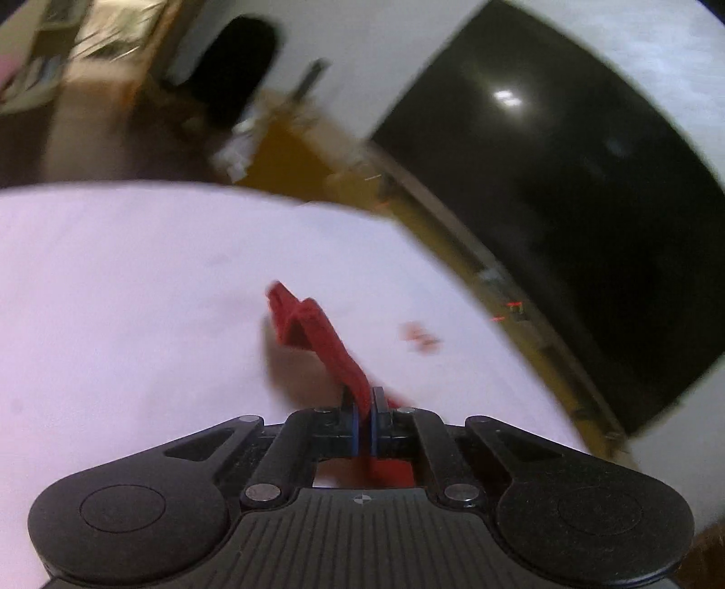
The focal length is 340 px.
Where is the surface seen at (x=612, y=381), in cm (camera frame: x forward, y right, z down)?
(70.7, 66.4, 18.3)

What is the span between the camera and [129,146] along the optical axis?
1123 millimetres

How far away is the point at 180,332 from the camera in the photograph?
0.429 ft

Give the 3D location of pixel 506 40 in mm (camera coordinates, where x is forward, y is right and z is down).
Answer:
(631, 389, -734)

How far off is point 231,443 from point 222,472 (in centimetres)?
1.2

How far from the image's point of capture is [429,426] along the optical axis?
93mm

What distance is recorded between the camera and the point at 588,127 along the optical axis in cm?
60.2

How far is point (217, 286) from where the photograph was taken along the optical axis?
16.1cm

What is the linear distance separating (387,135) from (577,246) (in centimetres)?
60.6

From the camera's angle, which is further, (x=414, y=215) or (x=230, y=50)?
(x=230, y=50)

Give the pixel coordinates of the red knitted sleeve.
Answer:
[326, 338]

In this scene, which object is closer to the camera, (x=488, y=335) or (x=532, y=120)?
(x=488, y=335)

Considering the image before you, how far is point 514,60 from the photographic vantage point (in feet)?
2.11

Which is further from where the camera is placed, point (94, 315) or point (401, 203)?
point (401, 203)

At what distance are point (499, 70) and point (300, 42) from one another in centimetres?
108.5

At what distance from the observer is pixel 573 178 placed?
663 mm

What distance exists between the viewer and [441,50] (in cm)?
73.7

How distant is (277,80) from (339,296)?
5.371 ft
